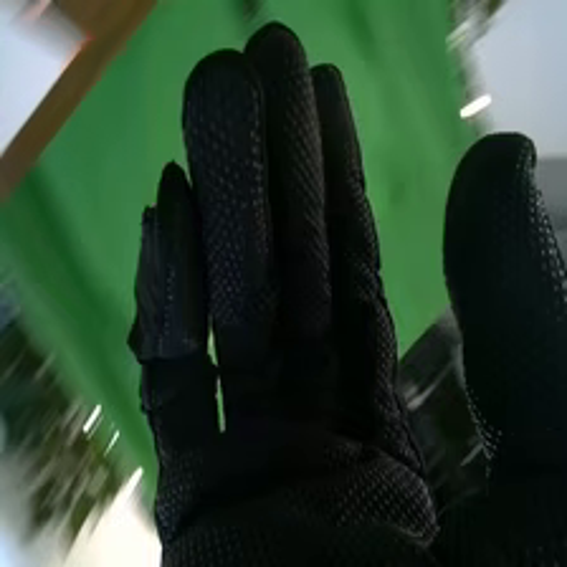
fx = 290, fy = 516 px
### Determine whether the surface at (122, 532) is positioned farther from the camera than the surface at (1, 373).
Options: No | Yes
Yes

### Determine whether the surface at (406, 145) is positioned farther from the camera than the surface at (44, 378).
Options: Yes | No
No

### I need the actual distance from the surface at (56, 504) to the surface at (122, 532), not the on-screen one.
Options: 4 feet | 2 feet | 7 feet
2 feet

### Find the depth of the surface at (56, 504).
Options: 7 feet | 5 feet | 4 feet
7 feet

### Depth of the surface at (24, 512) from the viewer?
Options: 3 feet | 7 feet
7 feet

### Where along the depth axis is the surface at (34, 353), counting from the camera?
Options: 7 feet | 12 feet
7 feet

